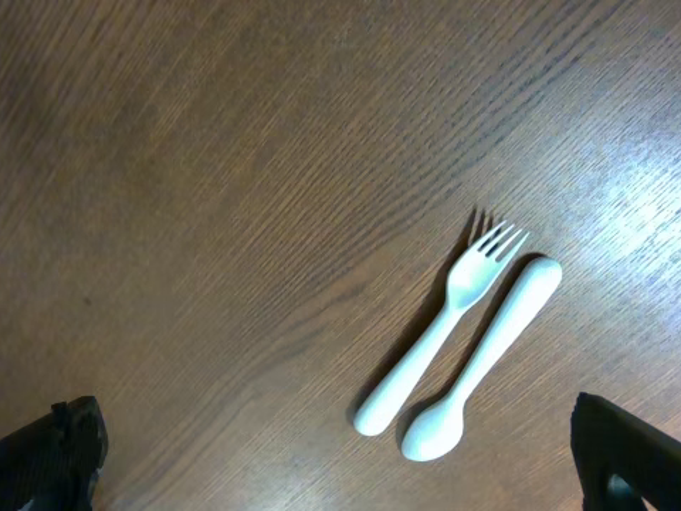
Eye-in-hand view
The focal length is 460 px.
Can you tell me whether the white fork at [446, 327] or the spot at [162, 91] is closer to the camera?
spot at [162, 91]
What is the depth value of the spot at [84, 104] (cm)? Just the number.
22.5
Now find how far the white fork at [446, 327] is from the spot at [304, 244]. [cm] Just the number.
9.4
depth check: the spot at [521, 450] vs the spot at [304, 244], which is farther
spot at [521, 450]
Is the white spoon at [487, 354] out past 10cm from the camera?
Yep.
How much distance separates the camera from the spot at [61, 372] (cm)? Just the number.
28.1
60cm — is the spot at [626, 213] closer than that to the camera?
Yep.
